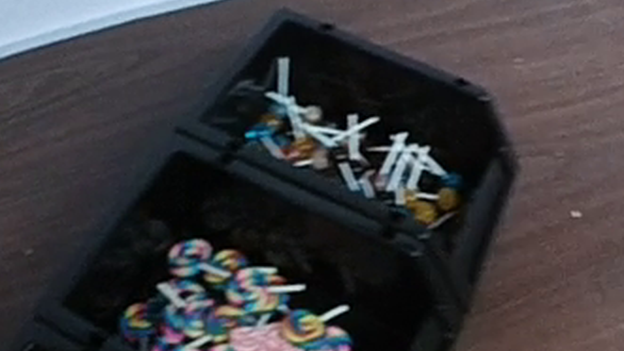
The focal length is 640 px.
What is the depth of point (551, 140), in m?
0.450
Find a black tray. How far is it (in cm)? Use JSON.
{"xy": [344, 76], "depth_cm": 39.3}
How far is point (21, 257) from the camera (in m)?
0.367
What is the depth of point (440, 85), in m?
0.364
